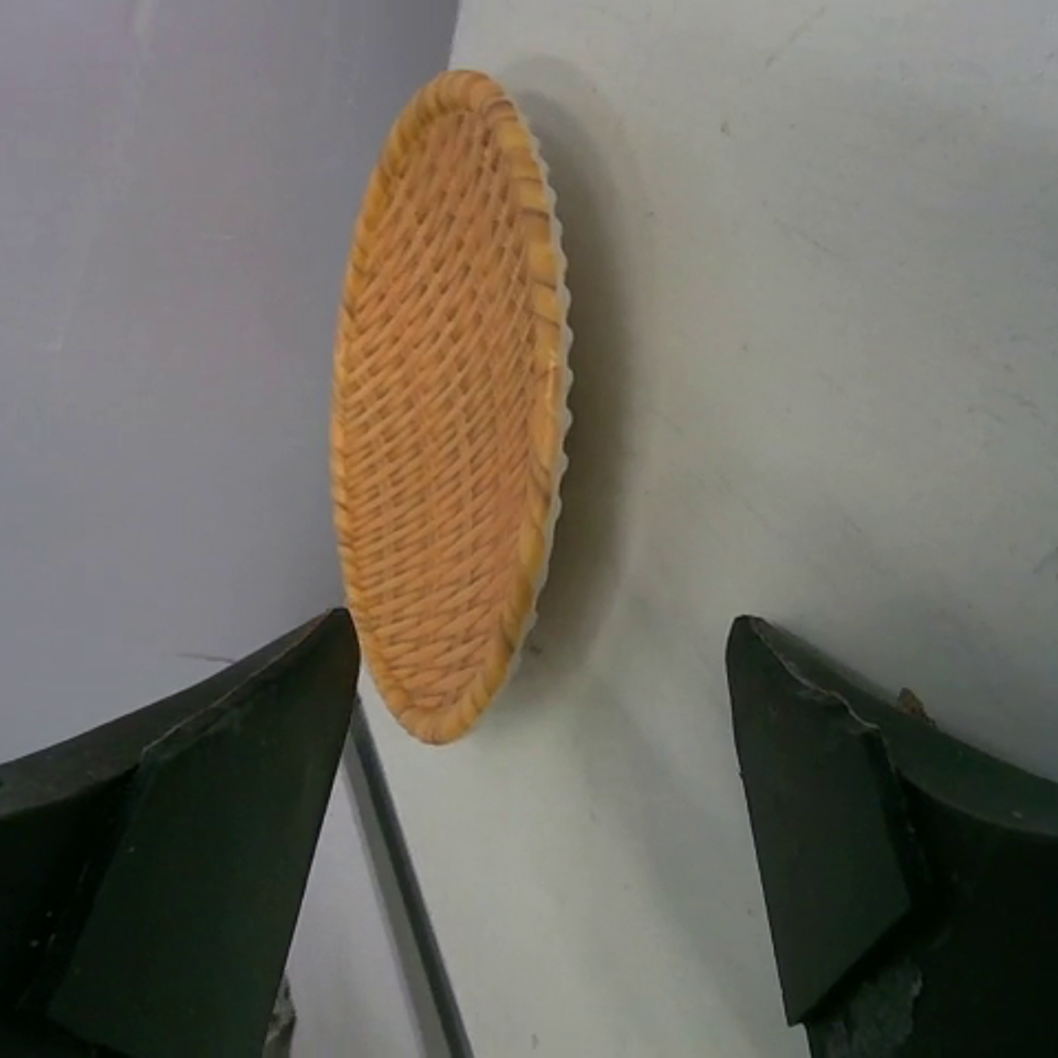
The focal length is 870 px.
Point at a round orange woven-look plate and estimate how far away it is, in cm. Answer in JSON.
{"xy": [450, 424], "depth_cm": 24.8}
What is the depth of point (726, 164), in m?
0.149
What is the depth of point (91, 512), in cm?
35.7
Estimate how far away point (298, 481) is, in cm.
38.8
